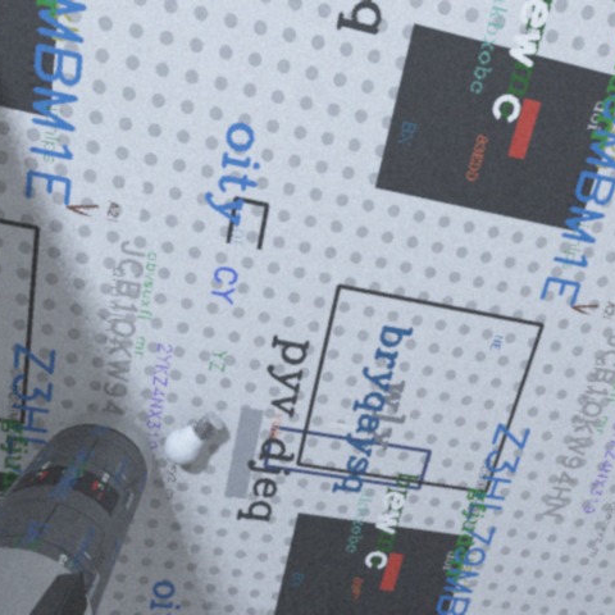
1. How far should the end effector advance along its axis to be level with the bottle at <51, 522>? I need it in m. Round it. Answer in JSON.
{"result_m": 0.05}
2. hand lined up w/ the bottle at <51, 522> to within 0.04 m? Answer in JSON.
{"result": false}
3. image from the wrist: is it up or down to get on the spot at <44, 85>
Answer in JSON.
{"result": "up"}
